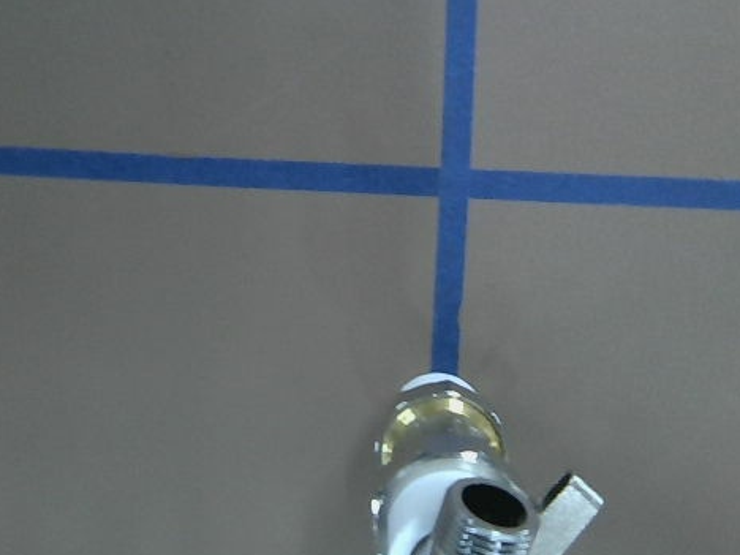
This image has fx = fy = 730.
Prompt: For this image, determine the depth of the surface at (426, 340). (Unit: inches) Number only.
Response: 10.2

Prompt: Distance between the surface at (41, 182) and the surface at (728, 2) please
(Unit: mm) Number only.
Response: 238

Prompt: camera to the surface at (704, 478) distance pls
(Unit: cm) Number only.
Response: 26.2

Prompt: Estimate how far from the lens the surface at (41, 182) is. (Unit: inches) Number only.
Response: 10.2

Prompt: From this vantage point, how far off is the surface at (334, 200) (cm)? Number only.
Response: 25.2

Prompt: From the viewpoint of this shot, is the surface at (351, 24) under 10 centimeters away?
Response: Nope

